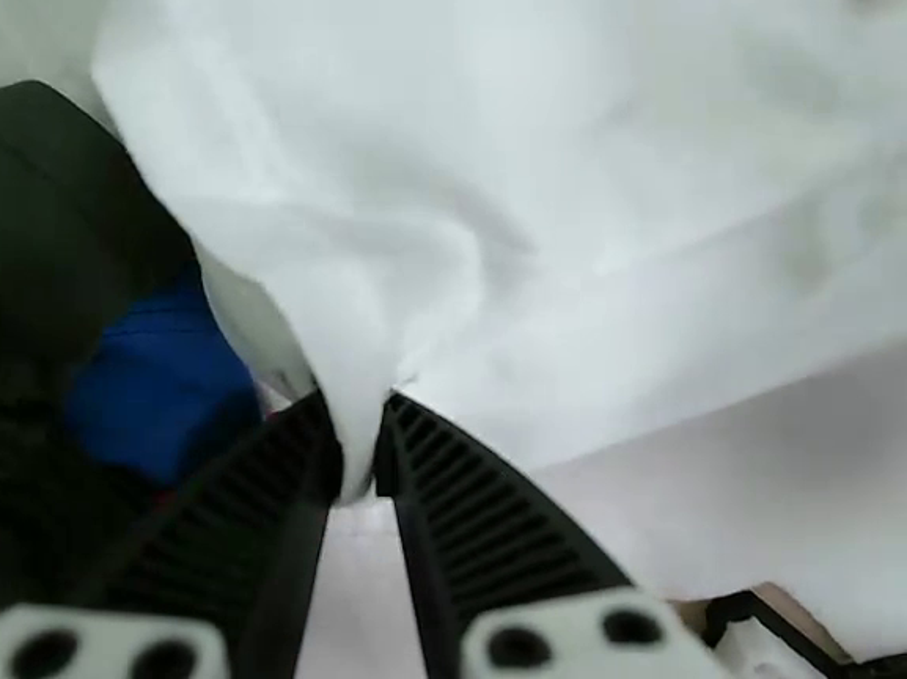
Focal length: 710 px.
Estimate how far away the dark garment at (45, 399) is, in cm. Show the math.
Actual span ≈ 12.4 cm
Edge pixels: (45, 87), (45, 596)
Span in the image = 596 - 87 = 509 px
Depth = focal length * actual span / span in the image = 710 * 12.4 / 509 = 17.3 cm
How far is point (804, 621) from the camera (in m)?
0.26
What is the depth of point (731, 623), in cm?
25.0
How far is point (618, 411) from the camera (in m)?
0.20
